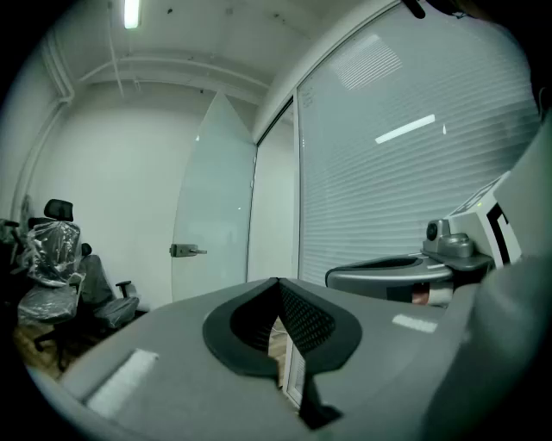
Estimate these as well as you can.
> How far is the surface at (x=396, y=199) away from the surface at (x=313, y=158)?
a. 98.9 centimetres
b. 45.5 centimetres
b
> How far is the surface at (x=179, y=127) away from the surface at (x=160, y=237)?
a. 298.7 centimetres
b. 141.9 centimetres
c. 205.9 centimetres
d. 97.8 centimetres
b
> How far is the surface at (x=361, y=202) away from the surface at (x=323, y=205)?
a. 8.9 centimetres
b. 4.6 centimetres
c. 17.1 centimetres
d. 2.4 centimetres
c
> Is it more than 110 centimetres from the camera to the surface at (x=323, y=205)?
a. Yes
b. No
b
> Which is further into the scene, the surface at (x=361, y=202) or the surface at (x=160, y=237)?
a. the surface at (x=160, y=237)
b. the surface at (x=361, y=202)
a
> Which one is less deep in the scene, the surface at (x=179, y=127) or the surface at (x=396, y=199)?
a. the surface at (x=396, y=199)
b. the surface at (x=179, y=127)
a
> Tell me the distance between the camera and the surface at (x=156, y=198).
a. 52.4 centimetres
b. 517.7 centimetres
c. 112.5 centimetres
d. 241.3 centimetres
c
